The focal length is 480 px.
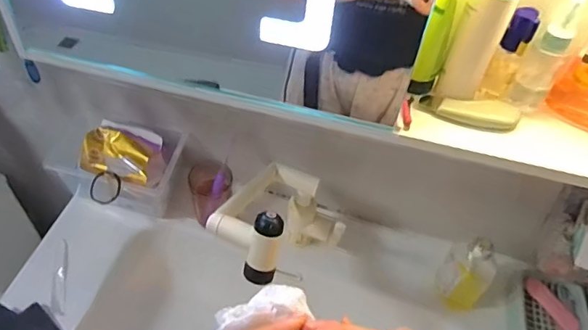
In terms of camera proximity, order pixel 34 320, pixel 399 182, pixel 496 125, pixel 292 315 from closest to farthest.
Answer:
pixel 292 315
pixel 496 125
pixel 34 320
pixel 399 182

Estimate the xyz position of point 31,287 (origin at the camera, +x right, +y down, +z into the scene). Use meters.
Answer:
(-0.414, 0.195, 0.713)

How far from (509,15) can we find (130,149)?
0.53 meters

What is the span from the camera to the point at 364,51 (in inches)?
35.30

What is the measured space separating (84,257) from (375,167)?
50.5 cm

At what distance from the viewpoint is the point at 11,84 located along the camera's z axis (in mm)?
926

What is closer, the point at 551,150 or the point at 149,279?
the point at 551,150

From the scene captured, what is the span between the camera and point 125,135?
748mm

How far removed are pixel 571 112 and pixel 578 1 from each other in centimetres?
12.1

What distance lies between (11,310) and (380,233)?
1.962 feet

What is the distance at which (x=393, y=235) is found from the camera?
0.85 metres

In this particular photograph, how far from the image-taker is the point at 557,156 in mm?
522

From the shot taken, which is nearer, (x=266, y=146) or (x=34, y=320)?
(x=34, y=320)

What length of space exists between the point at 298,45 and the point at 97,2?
0.22 m

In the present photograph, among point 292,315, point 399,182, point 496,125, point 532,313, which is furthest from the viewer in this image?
point 399,182

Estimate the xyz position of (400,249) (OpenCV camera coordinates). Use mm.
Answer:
(170, 139, 853)

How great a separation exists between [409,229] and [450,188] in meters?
0.10

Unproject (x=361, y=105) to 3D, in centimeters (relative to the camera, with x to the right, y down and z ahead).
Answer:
(12.8, -12.0, 98.4)

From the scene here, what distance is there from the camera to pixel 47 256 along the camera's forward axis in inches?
29.15

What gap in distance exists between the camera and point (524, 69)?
1.687ft

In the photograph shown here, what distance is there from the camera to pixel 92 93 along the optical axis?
0.84 m

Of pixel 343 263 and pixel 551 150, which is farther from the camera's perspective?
pixel 343 263

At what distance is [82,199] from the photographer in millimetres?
793
